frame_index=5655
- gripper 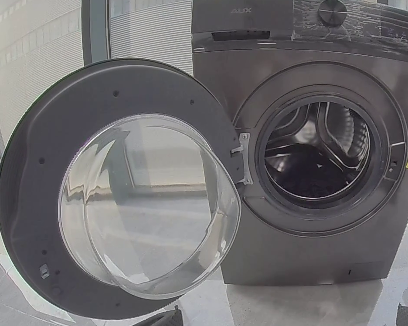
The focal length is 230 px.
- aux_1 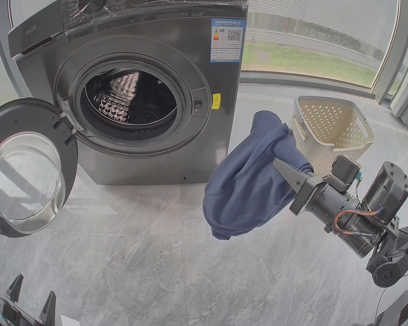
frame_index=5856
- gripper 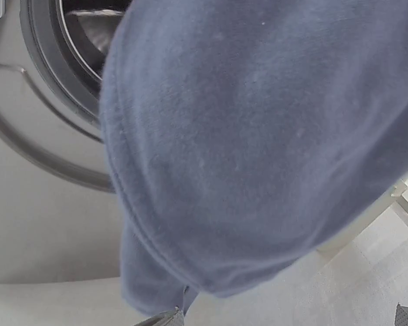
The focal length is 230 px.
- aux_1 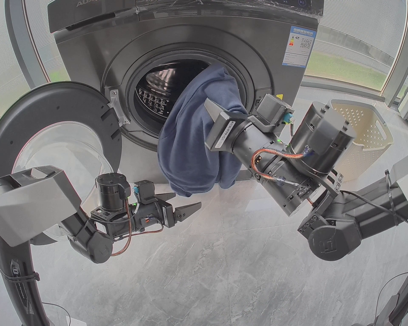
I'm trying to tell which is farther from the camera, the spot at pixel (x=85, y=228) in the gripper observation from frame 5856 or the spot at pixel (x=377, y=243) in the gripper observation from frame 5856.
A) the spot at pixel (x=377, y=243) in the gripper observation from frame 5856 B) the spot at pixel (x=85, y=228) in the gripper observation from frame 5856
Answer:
A
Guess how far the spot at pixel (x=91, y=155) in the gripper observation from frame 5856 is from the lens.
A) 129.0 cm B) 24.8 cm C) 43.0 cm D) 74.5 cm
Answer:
B
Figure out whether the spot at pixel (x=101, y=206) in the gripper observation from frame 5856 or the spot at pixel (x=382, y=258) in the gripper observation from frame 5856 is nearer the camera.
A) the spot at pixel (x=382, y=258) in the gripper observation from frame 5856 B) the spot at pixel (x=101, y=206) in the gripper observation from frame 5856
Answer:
B
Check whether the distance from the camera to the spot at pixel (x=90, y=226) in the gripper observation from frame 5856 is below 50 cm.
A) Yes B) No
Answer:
A
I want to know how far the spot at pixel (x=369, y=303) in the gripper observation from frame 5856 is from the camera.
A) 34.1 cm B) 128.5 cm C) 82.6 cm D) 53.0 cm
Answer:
D
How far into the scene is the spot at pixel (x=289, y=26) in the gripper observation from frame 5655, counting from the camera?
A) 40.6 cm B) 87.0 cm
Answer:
A
